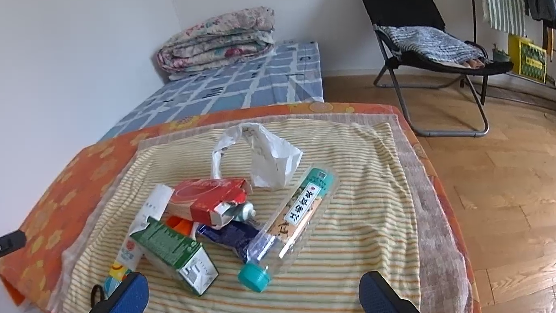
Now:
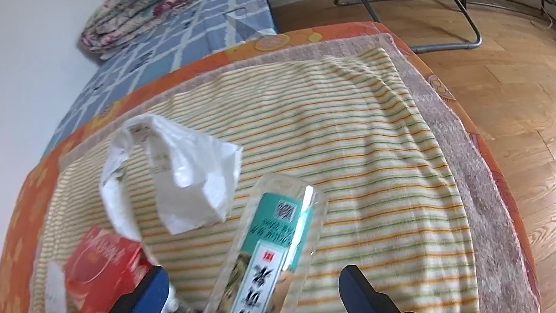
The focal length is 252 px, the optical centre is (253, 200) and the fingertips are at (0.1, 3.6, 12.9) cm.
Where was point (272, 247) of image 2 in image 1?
[314, 186]
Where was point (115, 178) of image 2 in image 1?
[220, 152]
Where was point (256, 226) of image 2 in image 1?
[308, 177]
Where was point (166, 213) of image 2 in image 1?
[254, 174]
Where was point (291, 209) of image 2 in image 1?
[324, 175]
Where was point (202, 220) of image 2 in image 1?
[273, 182]
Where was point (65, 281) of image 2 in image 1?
[169, 197]
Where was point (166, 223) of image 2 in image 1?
[253, 179]
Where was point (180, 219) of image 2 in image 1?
[261, 179]
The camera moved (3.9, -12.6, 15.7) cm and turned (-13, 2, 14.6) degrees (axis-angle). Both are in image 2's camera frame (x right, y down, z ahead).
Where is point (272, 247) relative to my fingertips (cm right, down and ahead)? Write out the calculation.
Same point in image 1: (314, 186)
Lens distortion: small
With the camera's turn undone = (314, 186) rotated by (13, -2, -14.6) degrees = (294, 113)
Disparity in y = 113 − 247 = -134 px
Pixels from centre = 113 − 200 = -87 px
Depth = (focal length × move down − pixels from centre × move ahead) ÷ disparity = (252 × (-12.6) − (-87) × 15.7) ÷ (-134) = (-3175.2 − (-1365.9)) ÷ (-134) = -1809.3 ÷ (-134) = 13.5 cm
Right of the camera = (x − centre x) × depth ÷ focal length = (272 − 253) × 13.5 ÷ 252 = 1.0 cm
Down from the camera = (y − centre y) × depth ÷ focal length = (247 − 200) × 13.5 ÷ 252 = 2.5 cm
Offset = (right, down, depth) − fingertips = (1.0, 2.5, 13.5) − (0.1, 3.6, 12.9) = (0.9, -1.1, 0.6) cm
Would closing now pinch that exact spot? maybe
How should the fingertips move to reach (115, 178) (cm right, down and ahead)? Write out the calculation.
Same point in image 1: (220, 152)
Lens distortion: large, but it mostly cancels out here
With the camera's turn undone = (220, 152) rotated by (13, -2, -14.6) degrees = (189, 101)
Disparity in y = 101 − 178 = -77 px
Pixels from centre = 101 − 200 = -99 px
Depth = (focal length × move down − pixels from centre × move ahead) ÷ disparity = (252 × (-12.6) − (-99) × 15.7) ÷ (-77) = (-3175.2 − (-1554.3)) ÷ (-77) = -1620.9 ÷ (-77) = 21.1 cm
Right of the camera ≈ -13.0 cm
Down from the camera ≈ -2.1 cm
Offset = (right, down, depth) − fingertips = (-13.0, -2.1, 21.1) − (0.1, 3.6, 12.9) = (-13.1, -5.7, 8.2) cm
Would closing now pinch that exact spot? no
